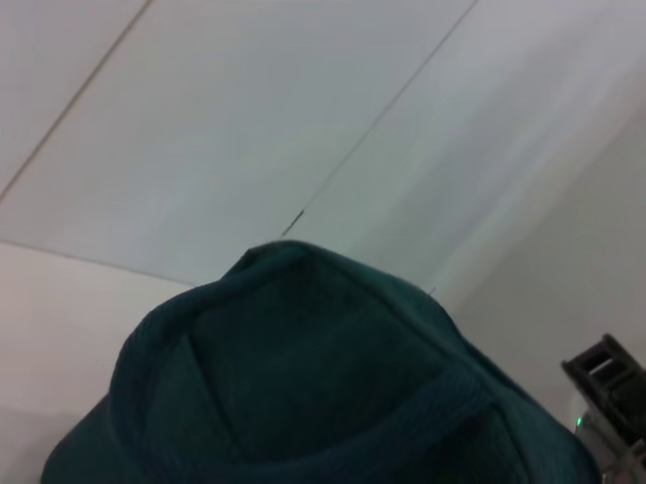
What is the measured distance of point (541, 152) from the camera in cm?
131.8

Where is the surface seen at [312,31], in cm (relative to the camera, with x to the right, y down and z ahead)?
(-0.4, -19.8, 57.4)

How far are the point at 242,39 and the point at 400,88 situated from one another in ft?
0.926

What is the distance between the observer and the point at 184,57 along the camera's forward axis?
1.619 feet

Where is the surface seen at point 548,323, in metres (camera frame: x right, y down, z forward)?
(0.648, 0.219, 1.731)

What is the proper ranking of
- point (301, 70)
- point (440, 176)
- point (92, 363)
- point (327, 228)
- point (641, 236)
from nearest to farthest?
1. point (92, 363)
2. point (301, 70)
3. point (327, 228)
4. point (440, 176)
5. point (641, 236)

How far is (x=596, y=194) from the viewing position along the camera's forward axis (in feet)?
5.687

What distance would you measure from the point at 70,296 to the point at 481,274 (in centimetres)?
138.3

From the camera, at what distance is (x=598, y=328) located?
1692mm

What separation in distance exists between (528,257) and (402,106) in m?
1.127

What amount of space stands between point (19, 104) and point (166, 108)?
0.396 feet

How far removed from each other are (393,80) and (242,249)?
0.271 metres

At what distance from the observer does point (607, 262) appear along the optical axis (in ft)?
5.595

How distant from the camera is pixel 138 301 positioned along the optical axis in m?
0.596

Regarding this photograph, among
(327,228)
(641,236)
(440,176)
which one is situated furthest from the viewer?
(641,236)

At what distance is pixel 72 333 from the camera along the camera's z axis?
18.38 inches

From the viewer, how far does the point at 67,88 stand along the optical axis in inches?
17.38

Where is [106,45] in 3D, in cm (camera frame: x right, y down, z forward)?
(-14.9, -14.1, 44.0)

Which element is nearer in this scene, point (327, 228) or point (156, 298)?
point (156, 298)

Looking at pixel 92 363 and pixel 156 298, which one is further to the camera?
pixel 156 298

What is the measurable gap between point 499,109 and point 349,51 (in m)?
0.454

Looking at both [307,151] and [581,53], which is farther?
[581,53]

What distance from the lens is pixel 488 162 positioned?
1.136 m
